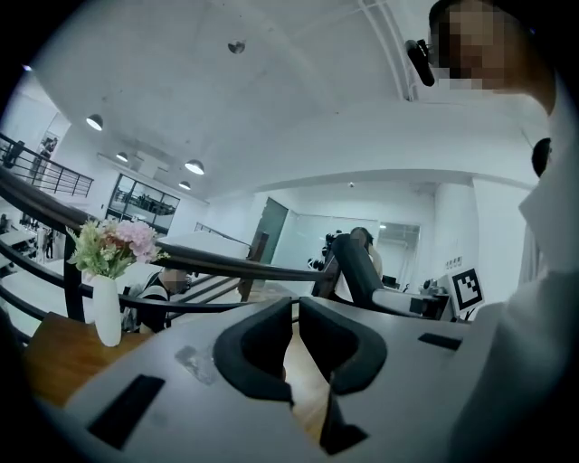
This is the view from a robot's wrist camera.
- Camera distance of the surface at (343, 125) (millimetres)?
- 1647 mm
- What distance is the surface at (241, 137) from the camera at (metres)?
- 2.839 m
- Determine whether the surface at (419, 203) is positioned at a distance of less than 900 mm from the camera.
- no
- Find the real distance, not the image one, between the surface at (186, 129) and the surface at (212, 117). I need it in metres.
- 1.018 m
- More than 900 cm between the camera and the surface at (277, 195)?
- no
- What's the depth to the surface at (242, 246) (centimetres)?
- 211.6 cm
